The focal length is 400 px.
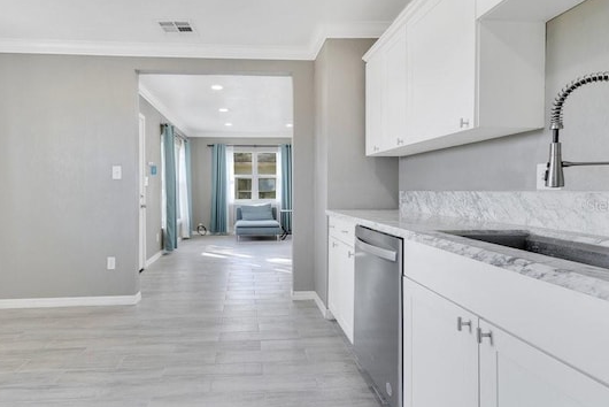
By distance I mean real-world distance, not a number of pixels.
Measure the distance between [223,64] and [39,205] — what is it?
7.12 ft

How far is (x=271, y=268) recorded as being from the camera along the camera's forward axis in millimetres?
5396

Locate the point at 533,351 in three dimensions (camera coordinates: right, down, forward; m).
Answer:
(0.54, 0.35, 0.96)

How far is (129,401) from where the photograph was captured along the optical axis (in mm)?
1997

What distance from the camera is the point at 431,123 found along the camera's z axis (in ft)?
7.27

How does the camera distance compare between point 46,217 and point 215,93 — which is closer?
point 46,217

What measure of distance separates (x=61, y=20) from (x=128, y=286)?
7.73 ft

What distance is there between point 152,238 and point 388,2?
474cm

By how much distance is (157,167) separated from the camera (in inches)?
256

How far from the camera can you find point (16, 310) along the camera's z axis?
3.47 m

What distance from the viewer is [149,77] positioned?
487cm

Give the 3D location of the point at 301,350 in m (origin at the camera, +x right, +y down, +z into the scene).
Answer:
(-0.02, 0.99, 2.68)

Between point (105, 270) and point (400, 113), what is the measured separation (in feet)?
9.83

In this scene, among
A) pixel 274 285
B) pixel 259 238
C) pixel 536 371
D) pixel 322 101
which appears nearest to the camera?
pixel 536 371

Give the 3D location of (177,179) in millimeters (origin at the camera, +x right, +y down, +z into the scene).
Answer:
(-2594, -479, 7963)

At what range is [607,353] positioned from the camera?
76 cm

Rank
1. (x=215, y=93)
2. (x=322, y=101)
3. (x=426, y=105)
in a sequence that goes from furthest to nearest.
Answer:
(x=215, y=93)
(x=322, y=101)
(x=426, y=105)

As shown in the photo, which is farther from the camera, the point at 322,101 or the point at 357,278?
the point at 322,101

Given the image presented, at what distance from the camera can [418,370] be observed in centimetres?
158

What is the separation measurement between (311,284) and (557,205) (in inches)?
99.8

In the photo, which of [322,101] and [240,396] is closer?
[240,396]

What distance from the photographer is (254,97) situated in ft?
19.6

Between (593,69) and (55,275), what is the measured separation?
13.7ft
